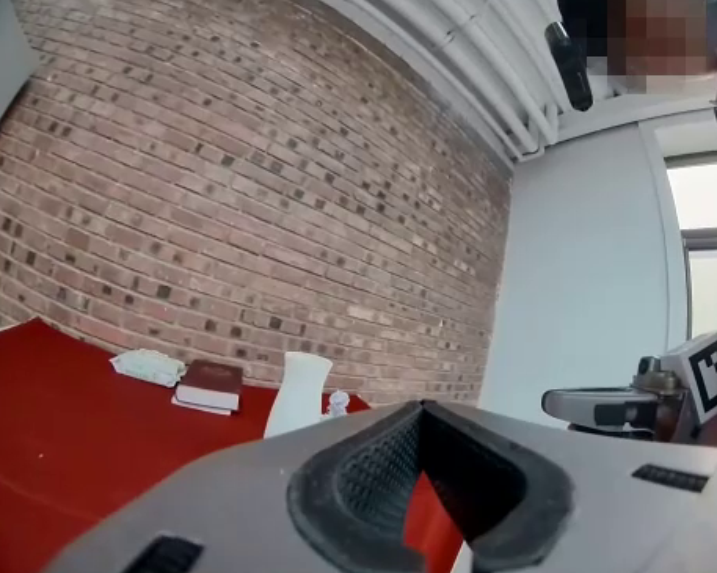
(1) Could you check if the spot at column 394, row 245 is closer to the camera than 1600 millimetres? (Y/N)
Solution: Y
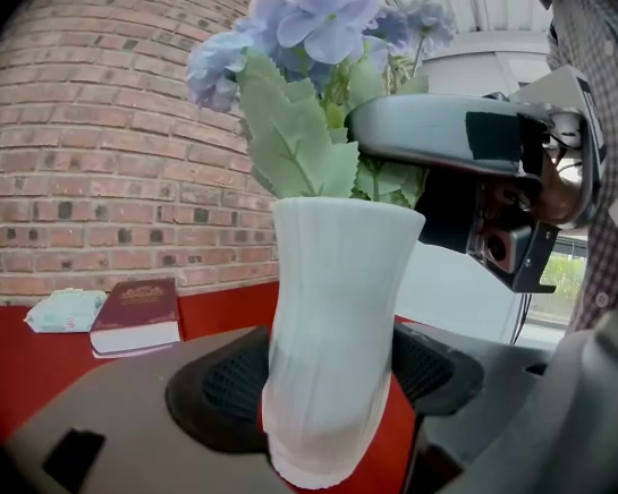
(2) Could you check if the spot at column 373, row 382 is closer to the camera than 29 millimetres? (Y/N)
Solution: N
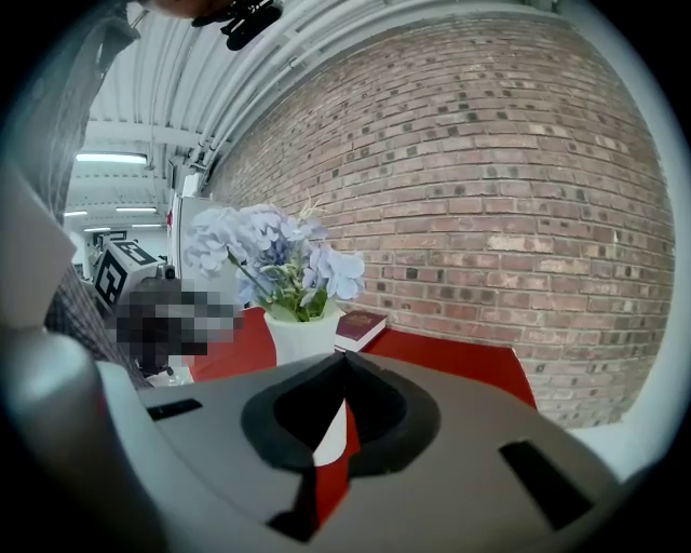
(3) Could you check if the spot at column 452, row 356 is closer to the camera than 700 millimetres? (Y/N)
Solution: Y
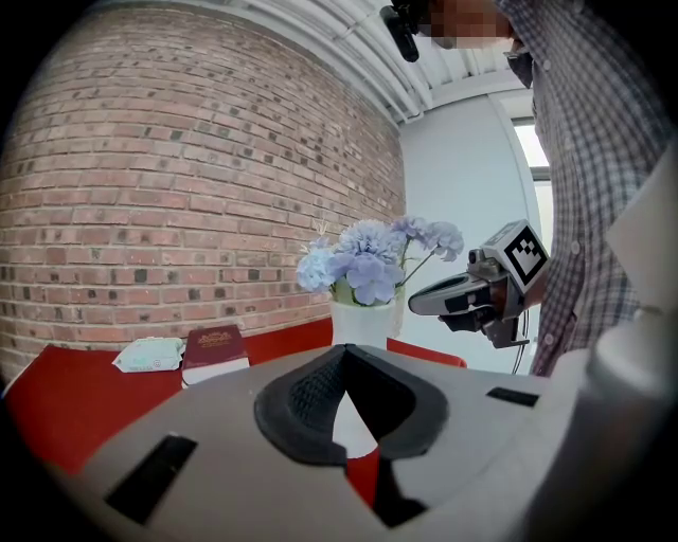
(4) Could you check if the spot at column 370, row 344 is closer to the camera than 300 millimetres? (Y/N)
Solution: Y
